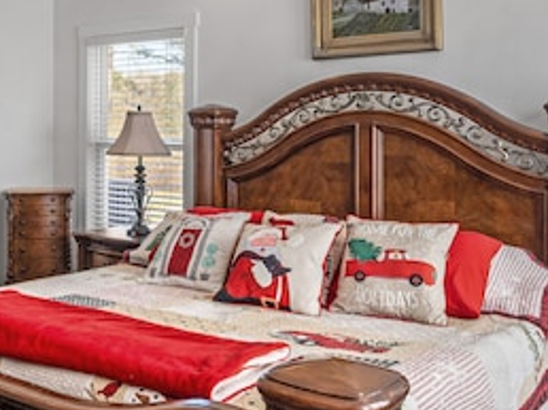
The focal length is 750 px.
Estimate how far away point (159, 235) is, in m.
3.861
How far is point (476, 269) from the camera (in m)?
2.959
